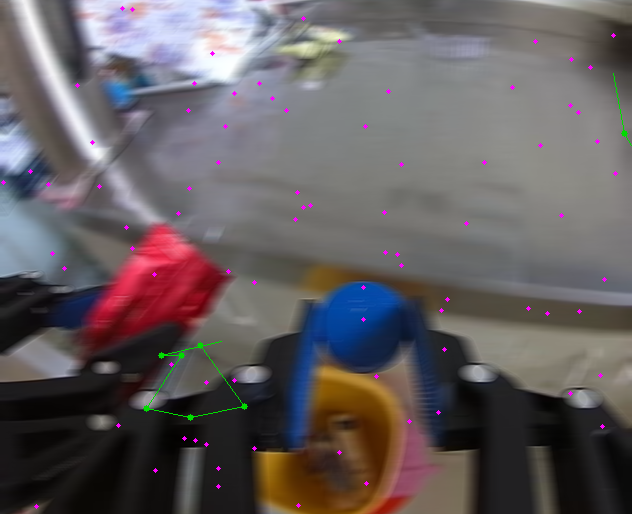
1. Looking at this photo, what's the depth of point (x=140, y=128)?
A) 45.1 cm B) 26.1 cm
A
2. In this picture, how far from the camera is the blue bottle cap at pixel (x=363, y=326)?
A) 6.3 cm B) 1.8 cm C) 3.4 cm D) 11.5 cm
D
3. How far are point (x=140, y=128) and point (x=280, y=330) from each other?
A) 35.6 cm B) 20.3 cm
A
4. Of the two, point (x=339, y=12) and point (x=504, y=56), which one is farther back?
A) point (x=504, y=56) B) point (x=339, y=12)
B
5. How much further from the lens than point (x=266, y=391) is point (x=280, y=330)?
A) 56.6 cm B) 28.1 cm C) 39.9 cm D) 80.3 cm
C
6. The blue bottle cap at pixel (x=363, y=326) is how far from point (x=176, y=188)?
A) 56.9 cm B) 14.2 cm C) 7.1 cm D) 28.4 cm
D
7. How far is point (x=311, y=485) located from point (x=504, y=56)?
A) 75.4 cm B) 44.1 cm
A
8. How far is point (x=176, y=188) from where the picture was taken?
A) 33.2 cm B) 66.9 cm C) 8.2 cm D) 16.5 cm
A
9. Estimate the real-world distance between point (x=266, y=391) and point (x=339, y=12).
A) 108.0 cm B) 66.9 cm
B
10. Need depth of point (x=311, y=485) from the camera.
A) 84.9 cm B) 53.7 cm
B
